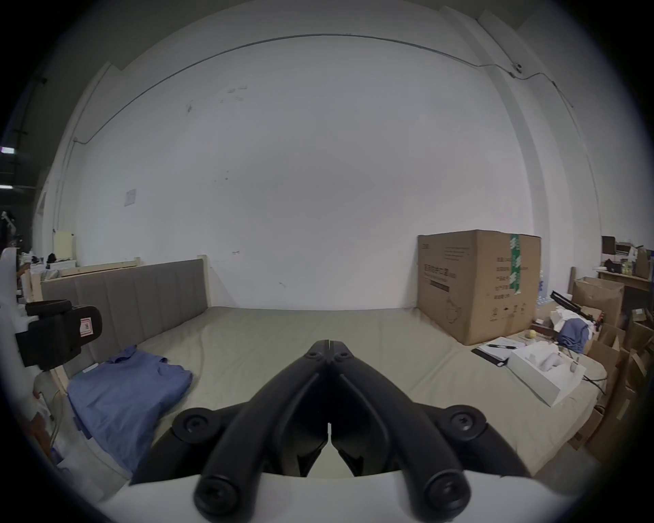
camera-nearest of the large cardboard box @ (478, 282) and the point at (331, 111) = large cardboard box @ (478, 282)
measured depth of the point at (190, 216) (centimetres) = 124
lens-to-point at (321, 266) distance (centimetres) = 125
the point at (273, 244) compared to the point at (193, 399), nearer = point at (193, 399)
